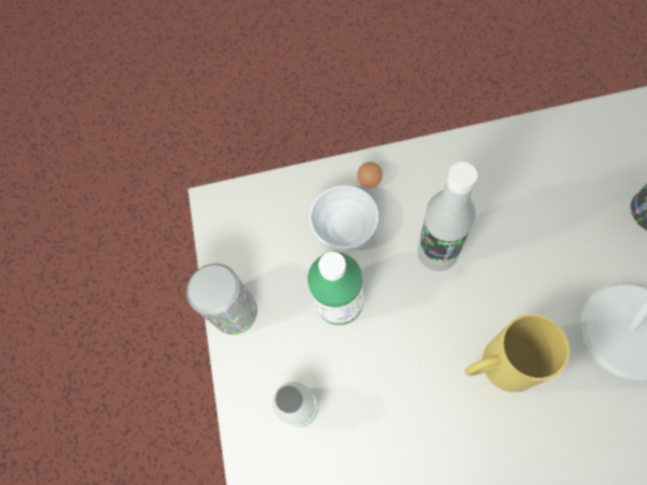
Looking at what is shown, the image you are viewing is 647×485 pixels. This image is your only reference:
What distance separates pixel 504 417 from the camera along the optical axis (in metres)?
0.685

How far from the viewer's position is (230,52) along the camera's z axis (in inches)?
82.20

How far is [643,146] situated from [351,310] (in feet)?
1.761

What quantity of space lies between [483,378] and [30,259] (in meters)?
1.636

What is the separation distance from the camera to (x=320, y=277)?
63.6 centimetres

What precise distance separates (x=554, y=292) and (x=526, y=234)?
9.4 cm

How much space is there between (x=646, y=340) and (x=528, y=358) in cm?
15.5

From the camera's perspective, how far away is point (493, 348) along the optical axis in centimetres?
64.9

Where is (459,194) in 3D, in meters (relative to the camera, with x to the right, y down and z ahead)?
(0.149, -0.052, 0.578)

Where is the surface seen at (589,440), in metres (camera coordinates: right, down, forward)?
(0.338, 0.252, 0.665)

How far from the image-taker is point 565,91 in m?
1.899

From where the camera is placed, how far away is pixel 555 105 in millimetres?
1880

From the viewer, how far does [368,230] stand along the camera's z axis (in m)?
0.783

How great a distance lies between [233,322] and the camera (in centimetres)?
69.9

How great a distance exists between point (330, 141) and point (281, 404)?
4.611 feet

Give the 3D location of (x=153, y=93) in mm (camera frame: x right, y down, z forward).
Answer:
(-642, -563, 2041)

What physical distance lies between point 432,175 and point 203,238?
0.366m

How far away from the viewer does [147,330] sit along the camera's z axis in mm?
1690
